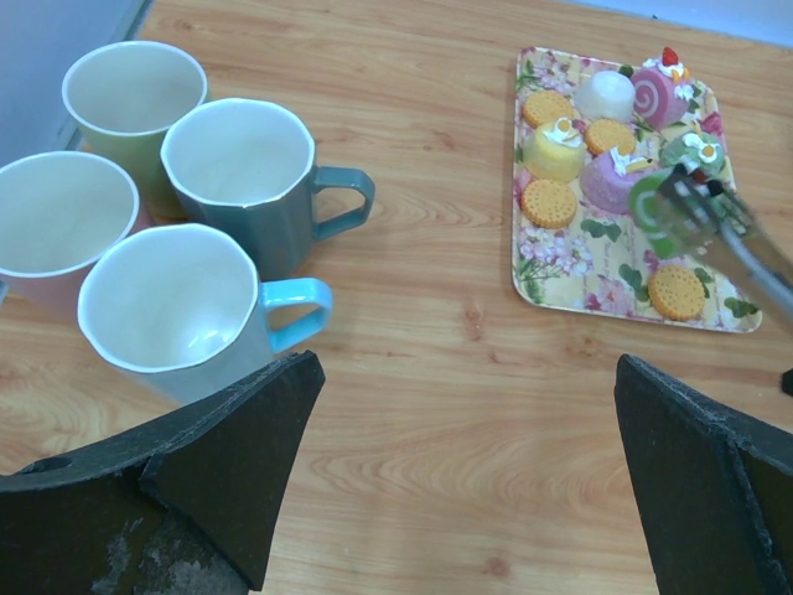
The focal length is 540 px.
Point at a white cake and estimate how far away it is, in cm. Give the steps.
Position in the image: (604, 98)
Opposite edges: (574, 96), (633, 96)
Apparent size = 633 - 574 = 59 px
Real size ≈ 5.6 cm
Depth = focal length × real size / apparent size = 540 × 5.6 / 59 = 51.3 cm
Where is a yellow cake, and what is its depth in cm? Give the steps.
Position in the image: (555, 148)
Opposite edges: (529, 171), (581, 136)
Apparent size = √((581 - 529)² + (171 - 136)²) = 63 px
Real size ≈ 5.3 cm
Depth = focal length × real size / apparent size = 540 × 5.3 / 63 = 45.4 cm
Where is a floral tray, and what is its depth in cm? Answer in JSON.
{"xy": [585, 265], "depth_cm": 44.6}
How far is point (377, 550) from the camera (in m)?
0.328
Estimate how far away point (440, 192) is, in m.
0.459
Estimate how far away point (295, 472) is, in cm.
34.0
